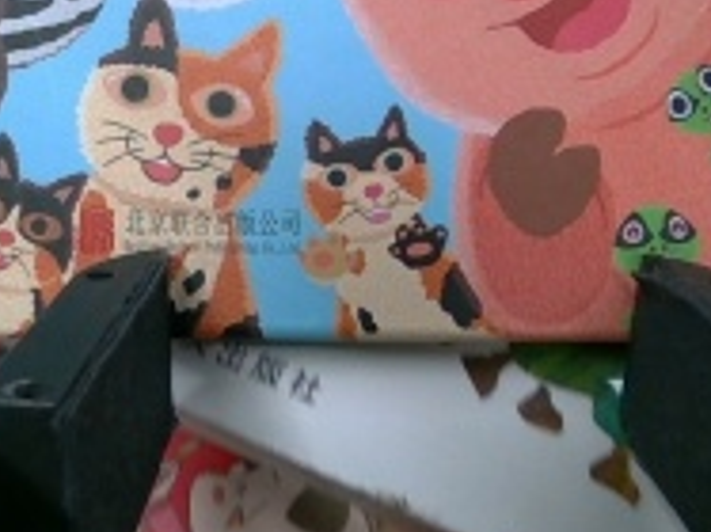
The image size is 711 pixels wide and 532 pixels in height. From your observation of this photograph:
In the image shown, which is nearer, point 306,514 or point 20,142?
point 20,142

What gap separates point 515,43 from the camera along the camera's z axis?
0.299 feet

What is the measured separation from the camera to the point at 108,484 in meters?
0.071

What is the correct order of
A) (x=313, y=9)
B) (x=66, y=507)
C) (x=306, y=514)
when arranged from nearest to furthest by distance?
(x=66, y=507)
(x=313, y=9)
(x=306, y=514)

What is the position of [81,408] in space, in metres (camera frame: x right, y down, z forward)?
(-0.022, 0.011, 0.065)

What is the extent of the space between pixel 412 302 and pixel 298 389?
2.3 cm

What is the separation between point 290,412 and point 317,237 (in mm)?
26

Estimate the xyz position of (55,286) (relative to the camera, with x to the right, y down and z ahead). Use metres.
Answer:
(-0.034, 0.002, 0.092)

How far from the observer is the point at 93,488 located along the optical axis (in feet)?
0.223

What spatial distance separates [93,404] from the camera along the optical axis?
0.221 ft

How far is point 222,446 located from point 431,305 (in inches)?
1.66

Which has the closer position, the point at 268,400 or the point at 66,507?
the point at 66,507

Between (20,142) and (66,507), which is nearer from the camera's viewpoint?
(66,507)

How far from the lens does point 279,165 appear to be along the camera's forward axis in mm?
91

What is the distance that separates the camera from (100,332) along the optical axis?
0.239 ft

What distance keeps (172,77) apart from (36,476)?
0.153 feet

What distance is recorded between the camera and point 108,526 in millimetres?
72

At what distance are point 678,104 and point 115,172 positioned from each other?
63mm

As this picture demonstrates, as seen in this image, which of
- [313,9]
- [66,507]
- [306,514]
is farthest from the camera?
[306,514]

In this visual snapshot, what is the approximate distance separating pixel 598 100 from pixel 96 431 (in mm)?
62

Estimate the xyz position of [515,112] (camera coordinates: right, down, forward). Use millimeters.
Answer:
(17, -17, 91)

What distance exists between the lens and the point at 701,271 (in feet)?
0.287

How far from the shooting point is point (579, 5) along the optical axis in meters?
0.091
